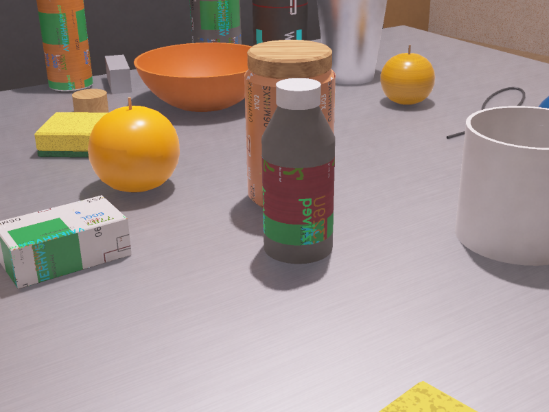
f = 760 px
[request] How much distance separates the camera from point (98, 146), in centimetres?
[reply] 61.6 cm from the camera.
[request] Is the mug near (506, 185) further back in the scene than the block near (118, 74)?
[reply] No
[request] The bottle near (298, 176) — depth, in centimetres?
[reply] Around 50.8 cm.
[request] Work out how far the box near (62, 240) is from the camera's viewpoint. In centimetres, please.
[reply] 51.6 cm or so.
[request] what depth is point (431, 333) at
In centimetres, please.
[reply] Point (431, 333) sits about 46.0 cm away.
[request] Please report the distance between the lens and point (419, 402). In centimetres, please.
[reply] Somewhere near 35.0 cm.
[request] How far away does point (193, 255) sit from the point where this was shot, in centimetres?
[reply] Approximately 55.0 cm.
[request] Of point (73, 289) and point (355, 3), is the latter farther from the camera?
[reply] Yes
